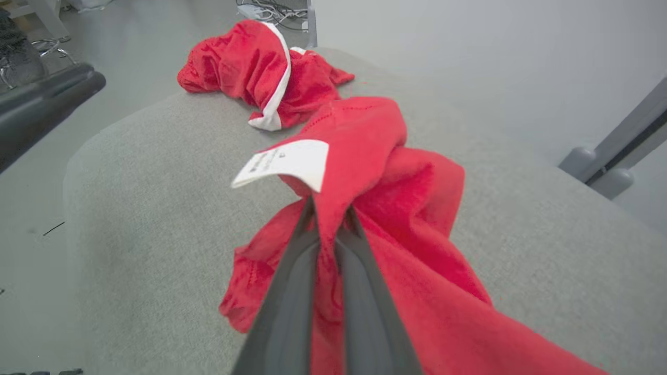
Where along the depth axis is the surface at (131, 267), counting from the camera? (in centimeters) Leave out the unit. Answer: 22.5
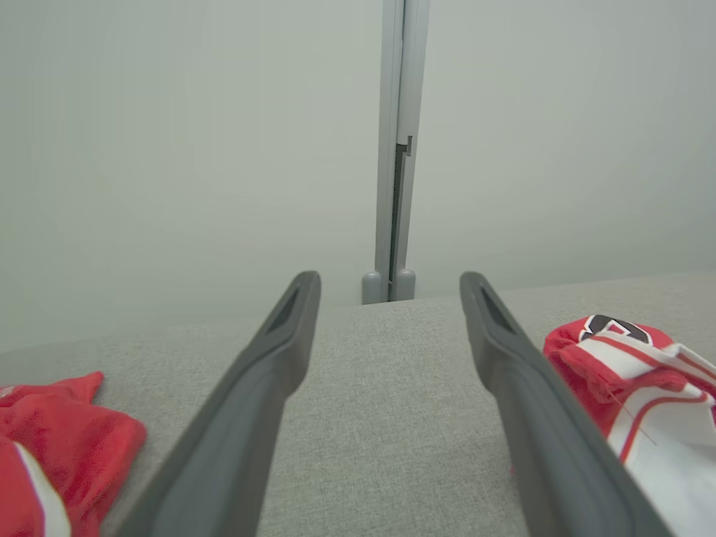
Where along the depth axis is the garment at (670, 403), counting from the camera? (in centimeters) Leave out the unit. Answer: 16.6
